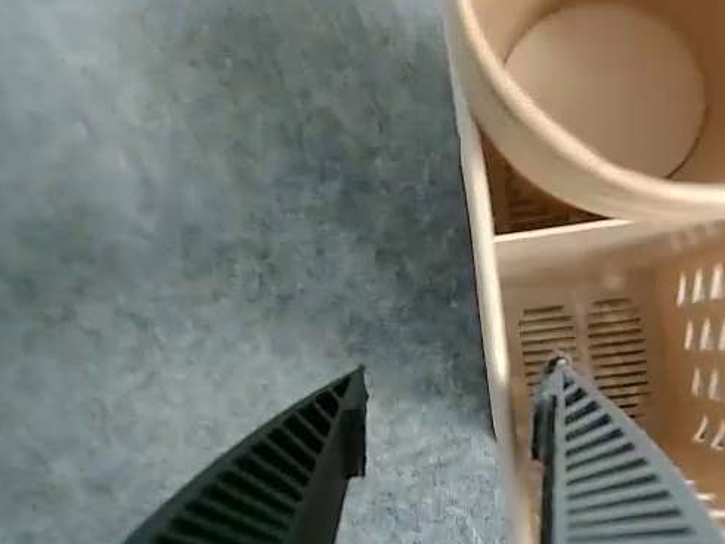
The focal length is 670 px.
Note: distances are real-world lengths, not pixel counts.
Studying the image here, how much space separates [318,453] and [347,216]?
15.5 cm

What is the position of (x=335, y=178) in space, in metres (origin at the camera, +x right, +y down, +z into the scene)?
(-0.010, -0.037, 0.263)

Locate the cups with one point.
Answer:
(623,70)

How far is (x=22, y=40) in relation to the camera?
291 mm

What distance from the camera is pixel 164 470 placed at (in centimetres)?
26.5

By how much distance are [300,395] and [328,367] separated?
0.61 inches

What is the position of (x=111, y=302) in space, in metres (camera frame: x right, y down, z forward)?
(-0.101, 0.012, 0.274)

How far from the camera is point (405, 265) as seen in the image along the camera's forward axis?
25.5cm

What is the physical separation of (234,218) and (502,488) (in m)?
0.147

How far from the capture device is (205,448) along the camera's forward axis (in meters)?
0.263

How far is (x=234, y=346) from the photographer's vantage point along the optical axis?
0.264m

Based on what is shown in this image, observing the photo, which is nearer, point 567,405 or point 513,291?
point 567,405

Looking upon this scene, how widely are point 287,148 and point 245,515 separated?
192 mm

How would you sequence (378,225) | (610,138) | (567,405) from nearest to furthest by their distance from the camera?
(567,405)
(610,138)
(378,225)

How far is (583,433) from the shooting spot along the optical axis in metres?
0.103

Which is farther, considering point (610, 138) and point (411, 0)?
point (411, 0)

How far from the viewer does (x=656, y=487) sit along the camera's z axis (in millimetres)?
90

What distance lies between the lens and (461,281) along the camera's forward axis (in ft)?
0.825
